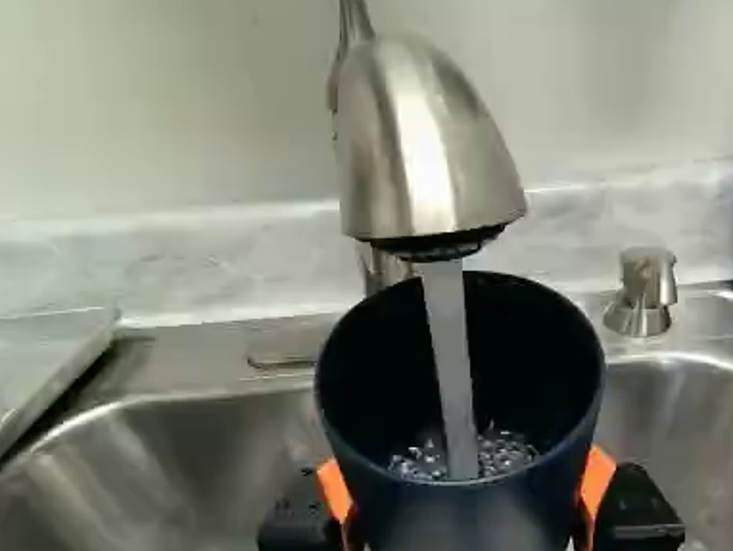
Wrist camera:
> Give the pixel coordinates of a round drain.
not found
